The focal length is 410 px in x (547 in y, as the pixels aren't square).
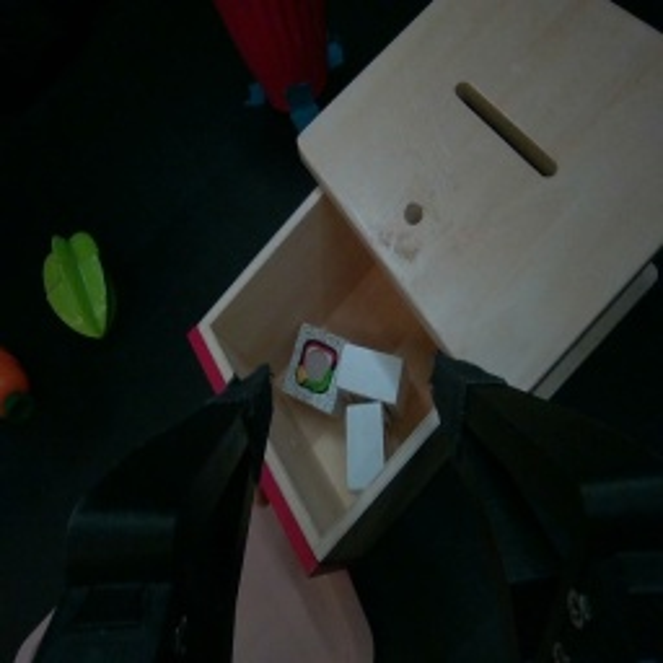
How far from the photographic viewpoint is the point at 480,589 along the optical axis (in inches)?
9.31

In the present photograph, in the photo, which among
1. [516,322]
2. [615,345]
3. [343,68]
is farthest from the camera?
[343,68]

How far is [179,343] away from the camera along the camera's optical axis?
0.324 metres

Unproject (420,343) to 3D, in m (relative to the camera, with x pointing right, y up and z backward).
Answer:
(0.058, -0.007, -0.272)

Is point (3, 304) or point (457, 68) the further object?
point (3, 304)

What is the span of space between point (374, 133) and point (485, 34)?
68 mm

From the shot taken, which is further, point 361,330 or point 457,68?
point 361,330

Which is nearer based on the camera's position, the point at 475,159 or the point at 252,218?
the point at 475,159

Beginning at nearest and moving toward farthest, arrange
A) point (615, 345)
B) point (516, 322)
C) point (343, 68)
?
point (516, 322), point (615, 345), point (343, 68)

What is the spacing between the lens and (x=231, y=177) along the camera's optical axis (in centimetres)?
36.6

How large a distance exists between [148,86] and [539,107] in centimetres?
40.5

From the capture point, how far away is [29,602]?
289 mm

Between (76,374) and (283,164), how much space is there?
0.727 feet

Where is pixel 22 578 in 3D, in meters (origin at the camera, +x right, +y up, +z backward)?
(-0.228, -0.137, -0.294)

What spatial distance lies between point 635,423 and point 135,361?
0.355 metres

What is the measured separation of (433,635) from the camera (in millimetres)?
234

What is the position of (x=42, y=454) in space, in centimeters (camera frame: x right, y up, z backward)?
(-23.4, -7.6, -32.4)

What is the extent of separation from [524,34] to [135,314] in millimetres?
316

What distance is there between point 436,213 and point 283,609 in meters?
0.194

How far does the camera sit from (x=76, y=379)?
1.114ft

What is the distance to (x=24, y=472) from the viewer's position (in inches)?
12.70

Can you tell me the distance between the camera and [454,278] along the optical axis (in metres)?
0.166

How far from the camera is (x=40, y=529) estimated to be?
0.302 metres
